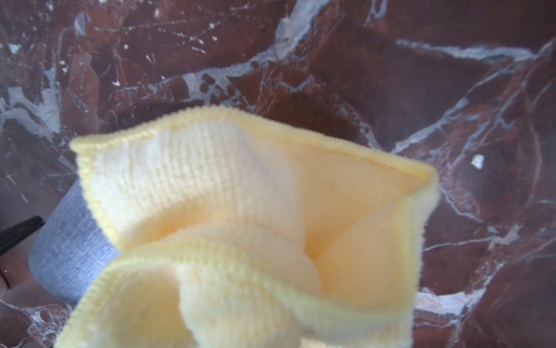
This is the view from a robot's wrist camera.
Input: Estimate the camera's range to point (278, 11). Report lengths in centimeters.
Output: 11.1 centimeters
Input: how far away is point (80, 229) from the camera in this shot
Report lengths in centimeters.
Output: 12.5 centimeters
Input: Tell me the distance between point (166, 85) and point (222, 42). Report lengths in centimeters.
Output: 4.1 centimeters
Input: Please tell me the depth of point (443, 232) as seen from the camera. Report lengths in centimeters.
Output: 14.6 centimeters
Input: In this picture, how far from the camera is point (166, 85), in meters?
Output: 0.127 meters
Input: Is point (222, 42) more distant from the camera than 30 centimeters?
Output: nope
